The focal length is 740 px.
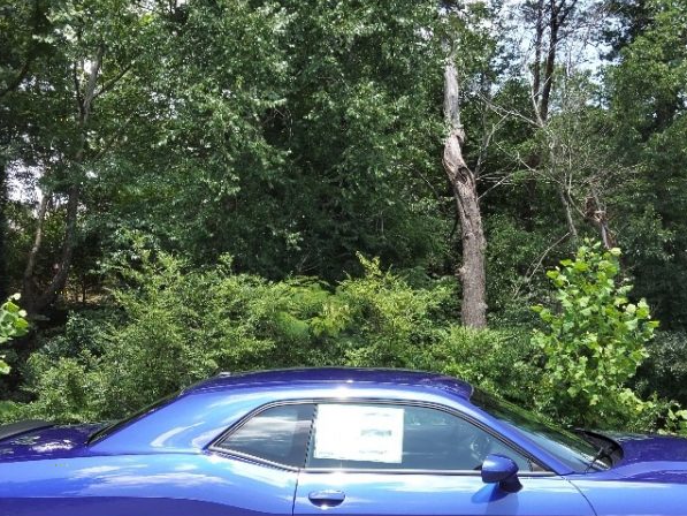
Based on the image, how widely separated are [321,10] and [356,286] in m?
4.37

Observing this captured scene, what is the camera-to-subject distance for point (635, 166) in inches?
512

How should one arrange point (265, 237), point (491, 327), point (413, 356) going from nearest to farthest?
point (413, 356), point (265, 237), point (491, 327)

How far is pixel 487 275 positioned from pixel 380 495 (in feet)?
41.1

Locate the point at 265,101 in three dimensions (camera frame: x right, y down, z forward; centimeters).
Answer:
(-100, -201, 978)

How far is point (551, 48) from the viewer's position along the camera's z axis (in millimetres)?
16460

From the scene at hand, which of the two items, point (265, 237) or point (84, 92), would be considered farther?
point (84, 92)

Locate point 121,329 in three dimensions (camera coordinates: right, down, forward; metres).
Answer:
(-2.45, 0.80, 8.28)

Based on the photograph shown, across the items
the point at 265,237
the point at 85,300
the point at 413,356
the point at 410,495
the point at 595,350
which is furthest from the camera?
the point at 85,300

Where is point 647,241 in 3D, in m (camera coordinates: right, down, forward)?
(5.48, -0.30, 13.15)

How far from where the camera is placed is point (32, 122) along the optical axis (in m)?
15.1

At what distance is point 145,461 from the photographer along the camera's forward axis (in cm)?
339

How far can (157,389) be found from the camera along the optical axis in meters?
7.39

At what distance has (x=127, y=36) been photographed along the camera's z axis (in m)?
11.2

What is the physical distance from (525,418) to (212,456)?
5.31 ft

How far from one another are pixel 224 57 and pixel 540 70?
29.5ft

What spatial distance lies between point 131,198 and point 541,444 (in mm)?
11249

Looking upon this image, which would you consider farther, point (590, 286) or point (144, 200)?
point (144, 200)

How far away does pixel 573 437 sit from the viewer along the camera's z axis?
3.91 meters

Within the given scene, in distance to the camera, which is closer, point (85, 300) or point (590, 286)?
point (590, 286)

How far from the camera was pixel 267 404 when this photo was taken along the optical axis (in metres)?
3.54

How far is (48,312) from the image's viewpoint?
1605 centimetres

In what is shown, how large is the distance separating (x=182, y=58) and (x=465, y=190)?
22.0 feet
